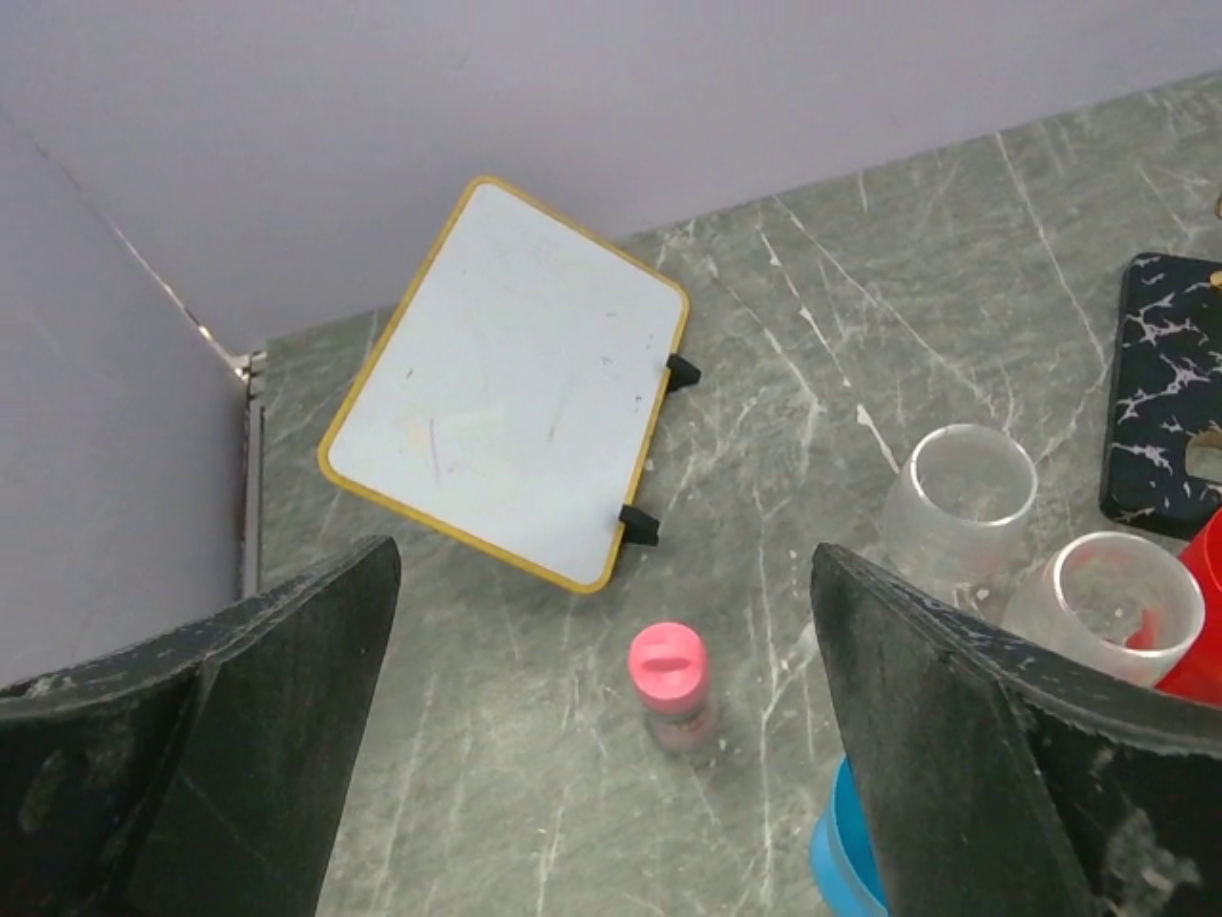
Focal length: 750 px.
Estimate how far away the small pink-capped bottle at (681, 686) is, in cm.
38.5
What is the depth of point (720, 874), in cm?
44.0
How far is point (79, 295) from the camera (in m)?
0.540
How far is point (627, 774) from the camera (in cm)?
47.8
